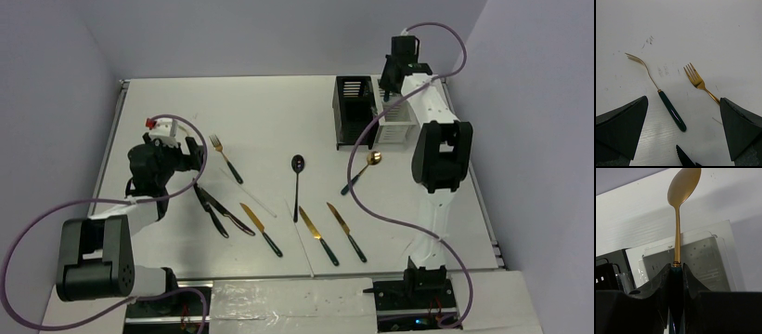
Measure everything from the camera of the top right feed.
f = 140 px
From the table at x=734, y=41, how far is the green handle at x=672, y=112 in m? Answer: 0.237
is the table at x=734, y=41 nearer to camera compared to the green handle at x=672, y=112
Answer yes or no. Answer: no
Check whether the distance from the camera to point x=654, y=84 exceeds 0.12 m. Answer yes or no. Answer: yes
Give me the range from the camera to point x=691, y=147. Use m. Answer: 0.226
